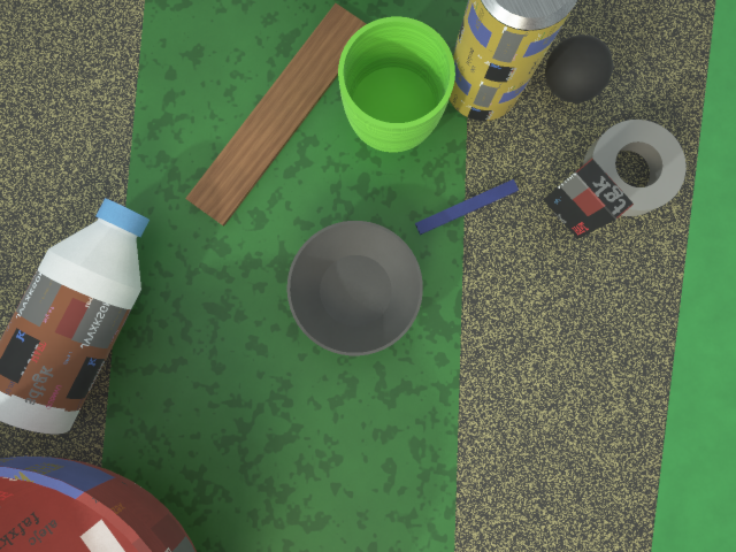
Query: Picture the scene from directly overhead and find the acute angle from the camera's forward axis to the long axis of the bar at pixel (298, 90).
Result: about 37°
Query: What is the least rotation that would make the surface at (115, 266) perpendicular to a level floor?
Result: about 37°
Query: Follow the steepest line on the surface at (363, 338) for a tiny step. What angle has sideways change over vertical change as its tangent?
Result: about 40°
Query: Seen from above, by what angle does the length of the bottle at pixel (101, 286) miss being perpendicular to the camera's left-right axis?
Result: about 26°
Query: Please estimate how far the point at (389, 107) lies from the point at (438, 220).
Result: about 0.088 m
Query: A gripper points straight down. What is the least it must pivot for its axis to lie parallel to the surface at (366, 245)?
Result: about 41°
